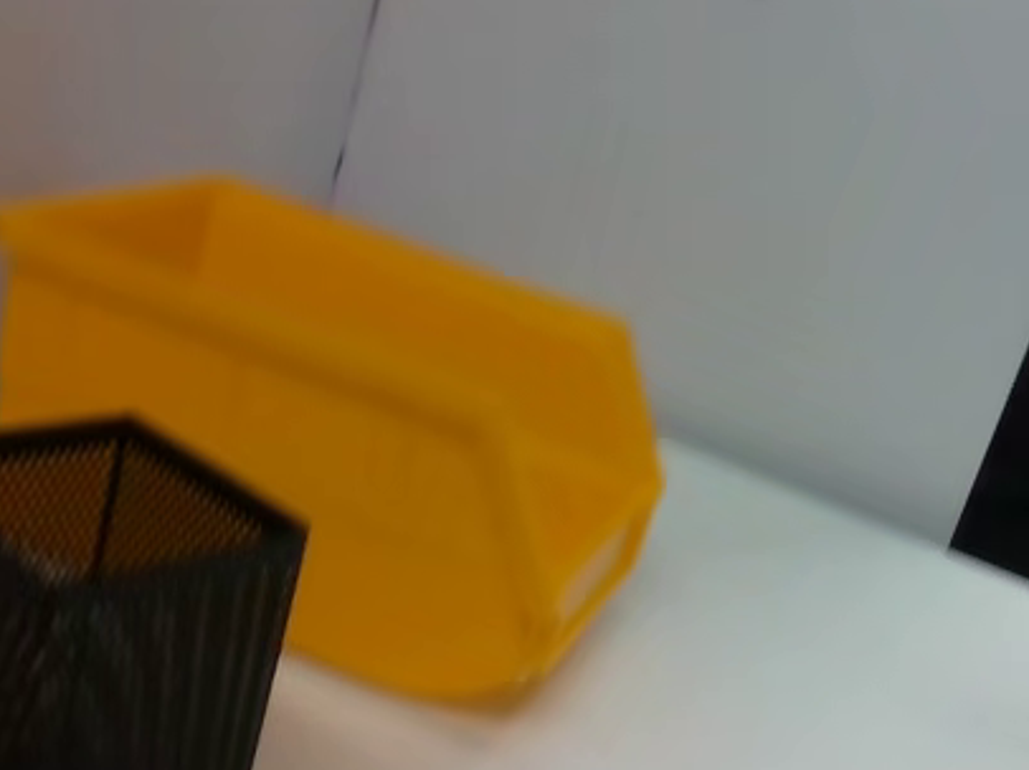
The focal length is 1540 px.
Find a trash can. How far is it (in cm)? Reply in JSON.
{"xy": [340, 459], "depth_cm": 49.4}
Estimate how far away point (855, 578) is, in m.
0.74
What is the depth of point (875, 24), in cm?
80.0
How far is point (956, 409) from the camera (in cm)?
83.4
